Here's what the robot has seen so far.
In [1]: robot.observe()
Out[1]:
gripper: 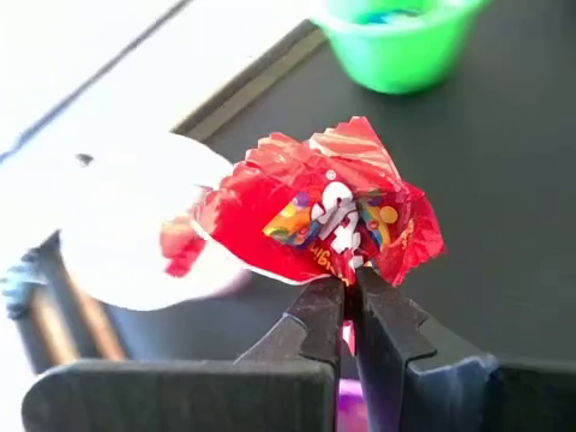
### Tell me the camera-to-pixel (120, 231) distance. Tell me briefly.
Roughly 13.3 in.

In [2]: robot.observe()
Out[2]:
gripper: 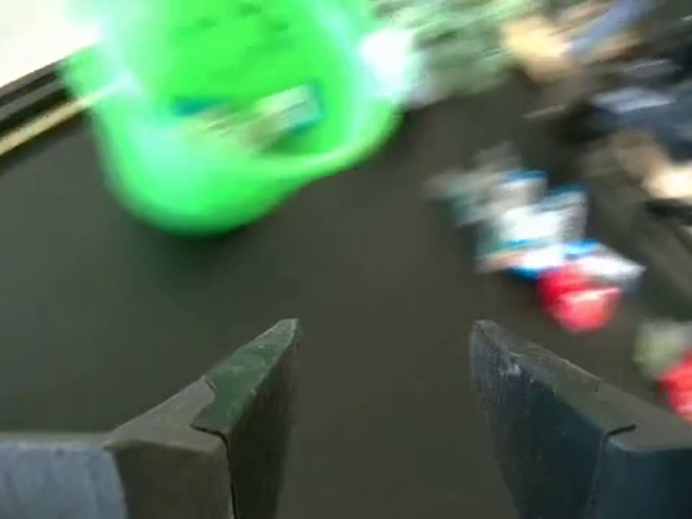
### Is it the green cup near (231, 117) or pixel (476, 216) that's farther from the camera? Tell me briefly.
I think pixel (476, 216).

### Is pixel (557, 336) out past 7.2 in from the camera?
yes

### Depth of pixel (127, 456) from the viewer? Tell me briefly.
The camera is 1.4 in from pixel (127, 456).

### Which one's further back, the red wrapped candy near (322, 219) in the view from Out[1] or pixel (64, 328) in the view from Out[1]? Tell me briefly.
Pixel (64, 328) in the view from Out[1], by depth.

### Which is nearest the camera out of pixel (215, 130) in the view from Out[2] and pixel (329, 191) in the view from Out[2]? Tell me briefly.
Pixel (215, 130) in the view from Out[2] is closest.

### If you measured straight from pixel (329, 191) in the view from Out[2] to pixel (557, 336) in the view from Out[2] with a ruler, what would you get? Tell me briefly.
Best guess: 10.3 in.

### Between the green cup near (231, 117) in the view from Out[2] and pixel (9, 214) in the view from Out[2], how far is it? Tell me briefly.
About 6.3 in apart.

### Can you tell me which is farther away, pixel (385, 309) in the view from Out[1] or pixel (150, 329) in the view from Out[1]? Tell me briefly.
Pixel (150, 329) in the view from Out[1] is the farther one.

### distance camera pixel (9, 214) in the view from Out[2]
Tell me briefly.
It's 11.2 in away.

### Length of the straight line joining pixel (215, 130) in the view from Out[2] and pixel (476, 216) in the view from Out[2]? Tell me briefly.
Approximately 10.2 in.

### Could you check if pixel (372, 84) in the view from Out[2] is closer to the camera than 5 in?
no

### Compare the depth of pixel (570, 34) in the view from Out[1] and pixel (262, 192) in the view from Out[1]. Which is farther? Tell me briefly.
I think pixel (570, 34) in the view from Out[1].

